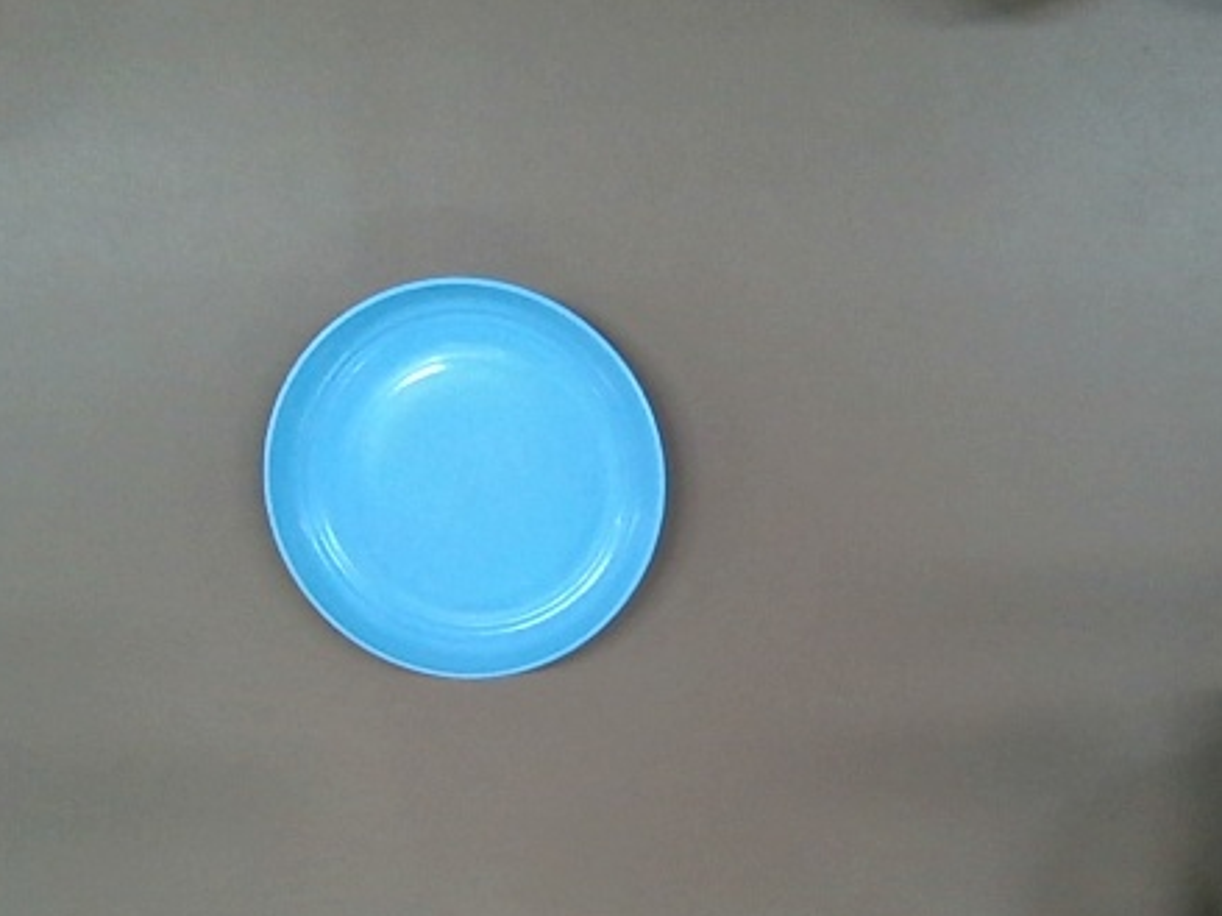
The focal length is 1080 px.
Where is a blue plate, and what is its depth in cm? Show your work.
Location: (463, 477)
Edges: (263, 478), (666, 478)
Apparent size = 666 - 263 = 403 px
Actual size ≈ 20.2 cm
Depth = focal length * actual size / apparent size = 1080 * 20.2 / 403 = 54.1 cm
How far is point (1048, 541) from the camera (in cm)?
56.5
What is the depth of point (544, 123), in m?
0.515
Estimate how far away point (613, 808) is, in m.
0.605
